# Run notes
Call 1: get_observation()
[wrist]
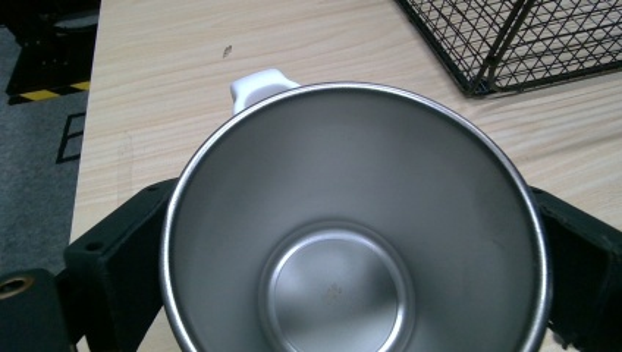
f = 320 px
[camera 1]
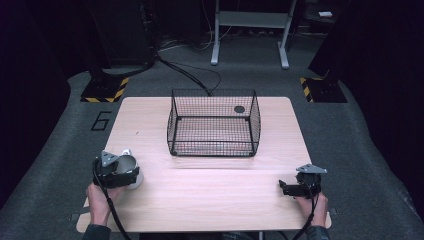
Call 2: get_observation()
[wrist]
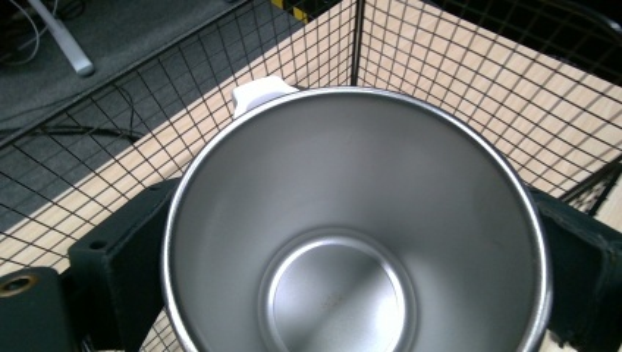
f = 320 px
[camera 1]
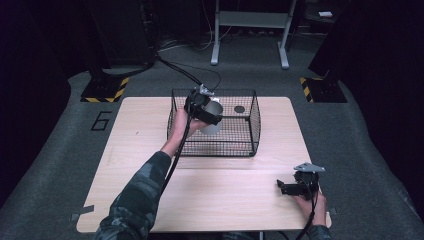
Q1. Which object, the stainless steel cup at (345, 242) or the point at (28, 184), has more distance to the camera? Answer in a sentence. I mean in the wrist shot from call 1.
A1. The point at (28, 184) lies farther out.

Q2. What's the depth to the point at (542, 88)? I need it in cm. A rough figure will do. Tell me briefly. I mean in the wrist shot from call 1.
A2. 23 cm from the camera.

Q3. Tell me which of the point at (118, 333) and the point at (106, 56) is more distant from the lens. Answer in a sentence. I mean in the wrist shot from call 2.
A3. That's the point at (106, 56).

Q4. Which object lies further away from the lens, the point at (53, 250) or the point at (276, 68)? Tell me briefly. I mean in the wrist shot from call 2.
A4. The point at (276, 68).

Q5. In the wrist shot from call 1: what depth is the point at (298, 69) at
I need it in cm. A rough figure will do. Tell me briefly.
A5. Roughly 25 cm from the viewpoint.

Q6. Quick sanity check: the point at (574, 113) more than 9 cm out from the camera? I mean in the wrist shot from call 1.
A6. Yes

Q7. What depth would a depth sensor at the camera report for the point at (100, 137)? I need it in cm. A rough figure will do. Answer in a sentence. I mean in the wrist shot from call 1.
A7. It's roughly 22 cm from the lens.

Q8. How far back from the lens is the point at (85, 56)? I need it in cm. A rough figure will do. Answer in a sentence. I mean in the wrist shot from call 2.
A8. Its depth is about 136 cm.

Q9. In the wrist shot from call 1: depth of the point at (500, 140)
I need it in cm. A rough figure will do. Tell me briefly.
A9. About 20 cm.

